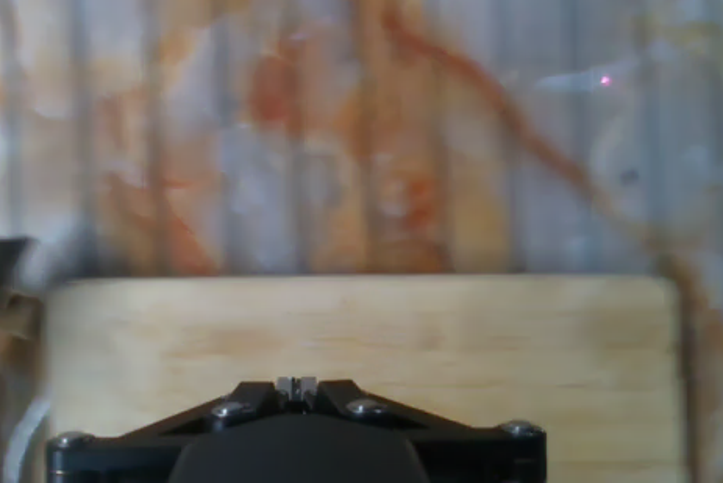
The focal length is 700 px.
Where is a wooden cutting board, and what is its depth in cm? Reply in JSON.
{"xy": [541, 349], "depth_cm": 37.8}
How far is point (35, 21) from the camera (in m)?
0.401
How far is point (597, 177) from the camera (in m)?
0.401
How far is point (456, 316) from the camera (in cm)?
37.8
